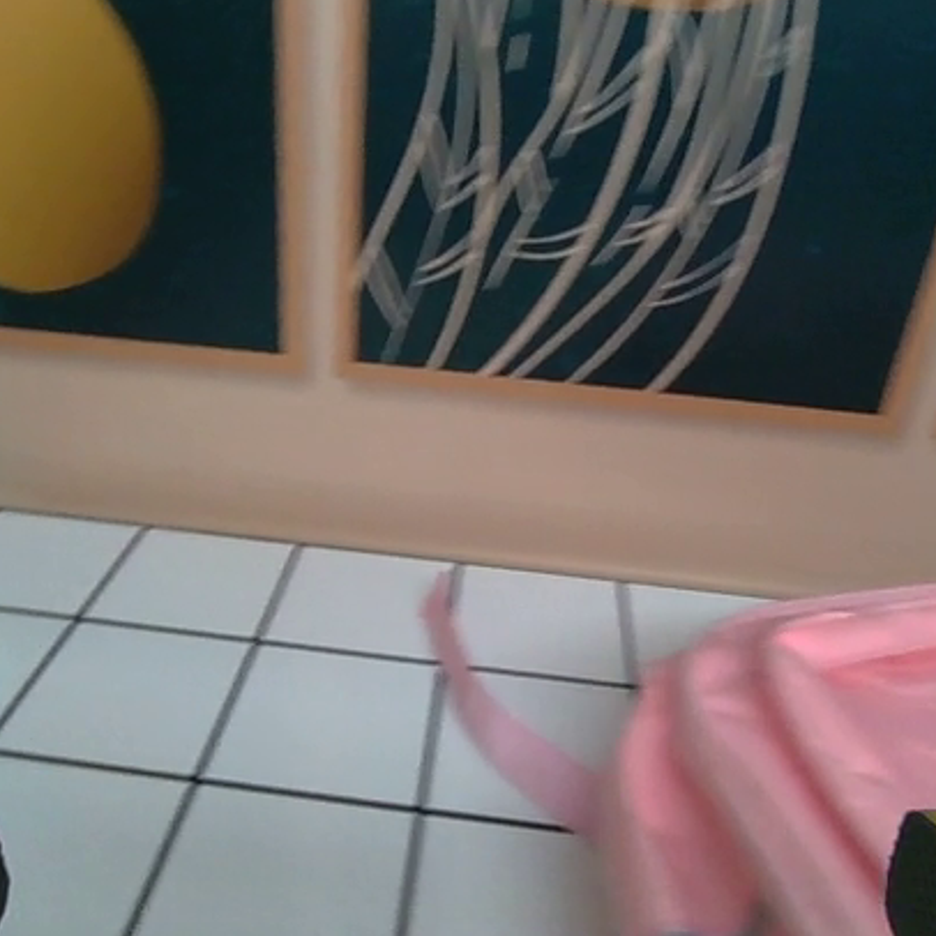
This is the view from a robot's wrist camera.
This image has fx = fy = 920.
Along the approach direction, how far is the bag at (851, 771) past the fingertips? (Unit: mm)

Approximately 155 mm.

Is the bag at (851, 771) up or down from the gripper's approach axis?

Down.

